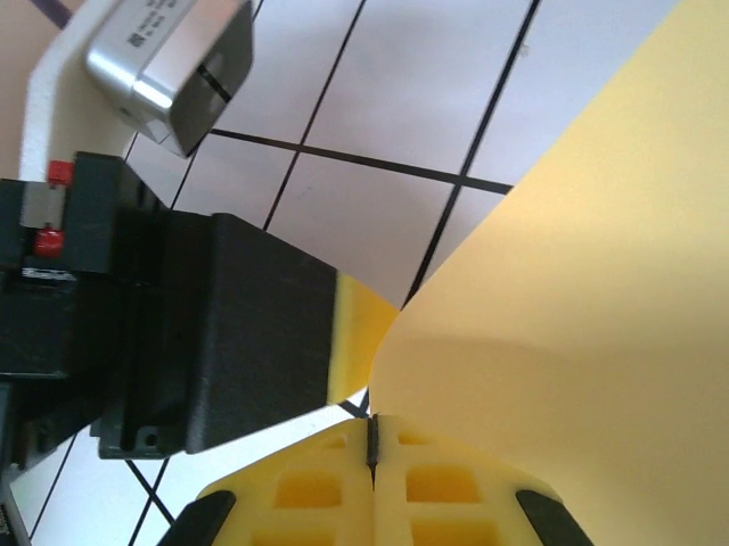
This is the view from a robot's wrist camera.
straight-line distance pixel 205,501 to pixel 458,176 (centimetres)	14.8
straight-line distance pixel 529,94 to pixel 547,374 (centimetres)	10.4
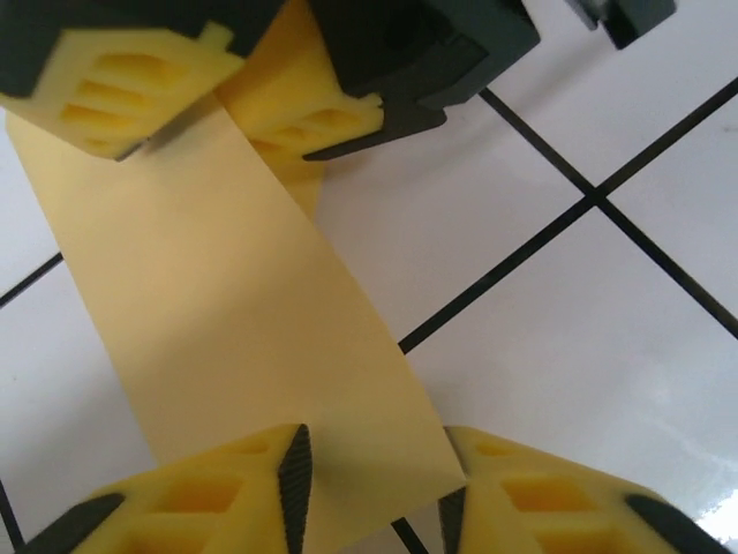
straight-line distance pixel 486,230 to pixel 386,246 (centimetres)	3.0
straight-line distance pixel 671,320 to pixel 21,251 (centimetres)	21.2
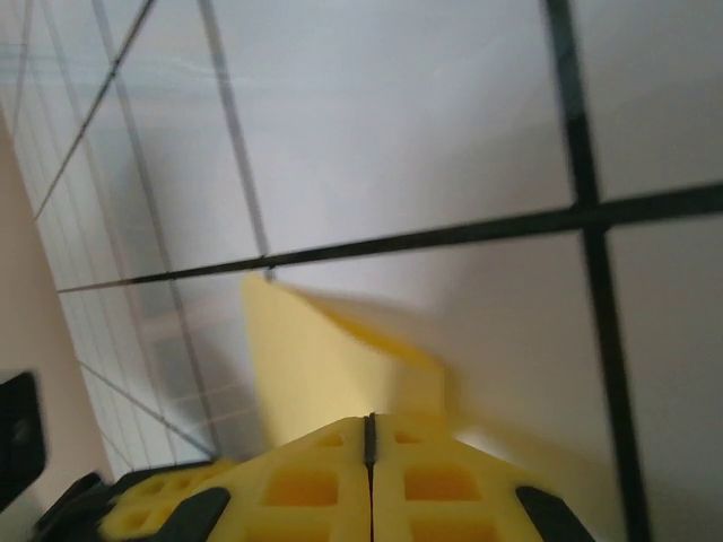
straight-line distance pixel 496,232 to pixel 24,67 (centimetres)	46.4
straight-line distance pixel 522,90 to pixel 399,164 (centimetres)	2.9
